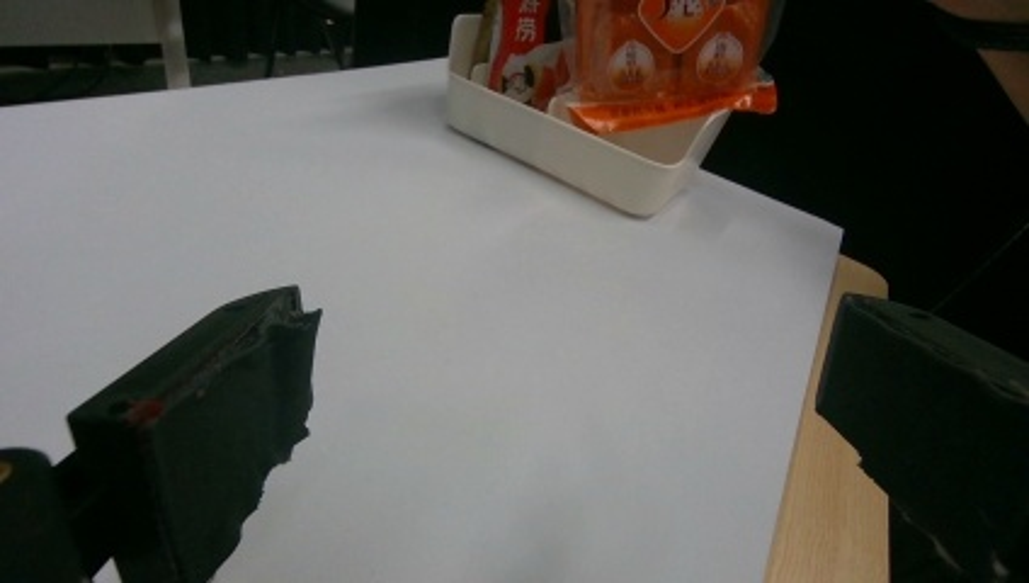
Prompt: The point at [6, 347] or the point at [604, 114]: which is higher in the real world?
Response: the point at [604, 114]

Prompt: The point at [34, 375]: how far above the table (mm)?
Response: 0mm

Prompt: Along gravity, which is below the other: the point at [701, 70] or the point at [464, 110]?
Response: the point at [464, 110]

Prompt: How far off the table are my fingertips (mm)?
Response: 110mm

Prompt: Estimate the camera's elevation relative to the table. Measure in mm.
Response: 180mm

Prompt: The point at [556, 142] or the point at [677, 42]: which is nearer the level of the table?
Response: the point at [556, 142]

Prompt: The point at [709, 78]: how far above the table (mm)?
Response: 110mm

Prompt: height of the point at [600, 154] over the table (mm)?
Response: 41mm

